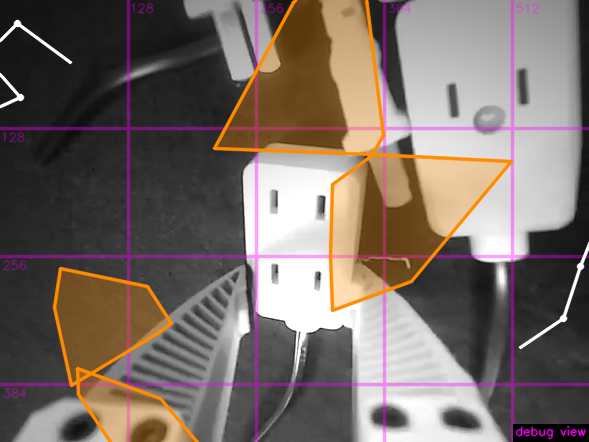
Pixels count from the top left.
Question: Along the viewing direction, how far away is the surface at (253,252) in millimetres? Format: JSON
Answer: {"result_mm": 128}

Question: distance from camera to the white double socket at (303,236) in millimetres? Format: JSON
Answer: {"result_mm": 123}

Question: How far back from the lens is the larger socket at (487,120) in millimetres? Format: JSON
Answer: {"result_mm": 90}

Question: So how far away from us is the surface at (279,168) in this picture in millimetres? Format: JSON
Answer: {"result_mm": 117}

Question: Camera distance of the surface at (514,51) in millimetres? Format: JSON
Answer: {"result_mm": 84}

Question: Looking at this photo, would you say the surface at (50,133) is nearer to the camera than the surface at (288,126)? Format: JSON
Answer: {"result": false}

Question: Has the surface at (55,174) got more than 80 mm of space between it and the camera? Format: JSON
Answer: {"result": true}

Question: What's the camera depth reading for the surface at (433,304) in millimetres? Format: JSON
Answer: {"result_mm": 147}

